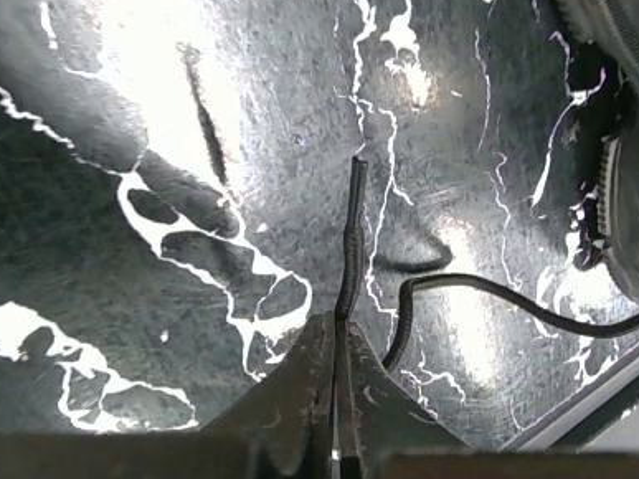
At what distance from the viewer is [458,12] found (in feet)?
0.583

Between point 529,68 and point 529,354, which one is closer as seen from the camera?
point 529,68

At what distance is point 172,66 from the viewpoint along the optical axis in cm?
14.7

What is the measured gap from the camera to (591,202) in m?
0.241

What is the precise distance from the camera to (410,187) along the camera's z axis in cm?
19.6

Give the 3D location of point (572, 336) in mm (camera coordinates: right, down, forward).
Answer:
(110, 42, 274)

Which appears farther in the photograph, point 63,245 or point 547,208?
point 547,208

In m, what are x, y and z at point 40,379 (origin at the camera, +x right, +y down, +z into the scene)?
(-0.070, 0.035, 0.163)

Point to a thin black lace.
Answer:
(563, 322)

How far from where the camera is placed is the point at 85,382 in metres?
0.170

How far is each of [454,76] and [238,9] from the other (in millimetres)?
69

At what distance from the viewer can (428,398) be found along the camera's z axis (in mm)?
244

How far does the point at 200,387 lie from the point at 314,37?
10.3cm

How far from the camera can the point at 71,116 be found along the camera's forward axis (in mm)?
142

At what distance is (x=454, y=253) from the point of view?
0.217m

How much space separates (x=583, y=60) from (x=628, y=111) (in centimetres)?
2.7

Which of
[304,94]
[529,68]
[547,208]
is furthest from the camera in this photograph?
[547,208]

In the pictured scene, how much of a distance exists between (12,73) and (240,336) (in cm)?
9.2
